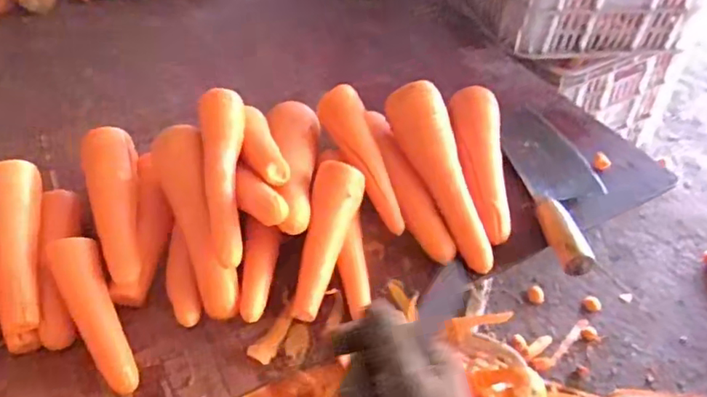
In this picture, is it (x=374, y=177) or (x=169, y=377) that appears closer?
(x=169, y=377)

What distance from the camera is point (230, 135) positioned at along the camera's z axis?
1.793ft

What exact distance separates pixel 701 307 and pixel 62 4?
1.19 metres

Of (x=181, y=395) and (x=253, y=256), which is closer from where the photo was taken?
(x=181, y=395)

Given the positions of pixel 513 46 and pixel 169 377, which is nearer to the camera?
pixel 169 377

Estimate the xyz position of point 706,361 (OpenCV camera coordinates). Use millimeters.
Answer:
(540, 248, 873)

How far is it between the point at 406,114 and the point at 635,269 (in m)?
0.62

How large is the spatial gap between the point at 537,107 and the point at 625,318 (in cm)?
43.1

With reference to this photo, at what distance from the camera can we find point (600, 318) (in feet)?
3.05

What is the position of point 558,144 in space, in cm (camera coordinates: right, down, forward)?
(24.1, -6.4, 67.0)

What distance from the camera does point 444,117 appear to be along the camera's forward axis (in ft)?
1.98

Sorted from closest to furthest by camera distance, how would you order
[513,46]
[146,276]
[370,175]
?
[146,276], [370,175], [513,46]

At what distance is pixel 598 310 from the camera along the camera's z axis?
0.94 m

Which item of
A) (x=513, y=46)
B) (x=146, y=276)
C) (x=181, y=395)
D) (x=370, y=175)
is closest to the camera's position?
(x=181, y=395)

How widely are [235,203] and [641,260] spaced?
0.79 metres

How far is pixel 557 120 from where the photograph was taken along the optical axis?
72.8 cm

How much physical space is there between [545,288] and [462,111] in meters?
0.43

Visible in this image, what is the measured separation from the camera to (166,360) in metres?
0.50

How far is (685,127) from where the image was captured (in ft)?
4.05

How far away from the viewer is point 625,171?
0.64 metres

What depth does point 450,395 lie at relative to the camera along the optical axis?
13.21 inches

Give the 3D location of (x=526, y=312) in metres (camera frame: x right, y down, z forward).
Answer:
(0.284, 0.187, 0.939)

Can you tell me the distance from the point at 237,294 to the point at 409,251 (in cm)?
17.7
